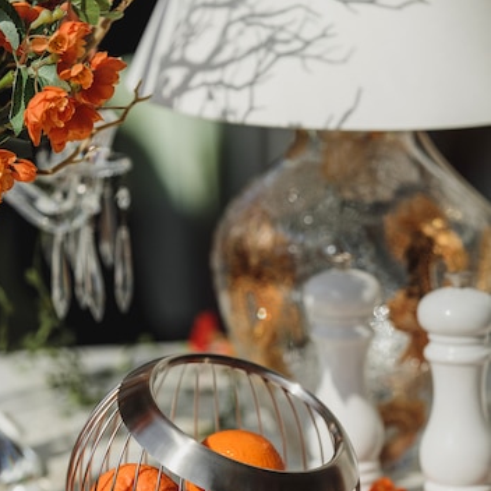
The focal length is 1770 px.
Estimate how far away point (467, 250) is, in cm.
146.7
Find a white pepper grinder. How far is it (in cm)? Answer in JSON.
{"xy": [348, 357], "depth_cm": 137.9}
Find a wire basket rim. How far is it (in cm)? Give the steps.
Position in the image: (225, 467)
Opposite edges: (116, 392), (353, 490)
Size in pixels = √((353 - 116)² + (490 - 392)²) = 256 px
Real size ≈ 15.9 cm
Distance from the camera = focal length · real size / size in pixels = 1770 · 15.9 / 256 = 109.9 cm
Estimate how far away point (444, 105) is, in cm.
129.3
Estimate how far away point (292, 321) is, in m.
1.489
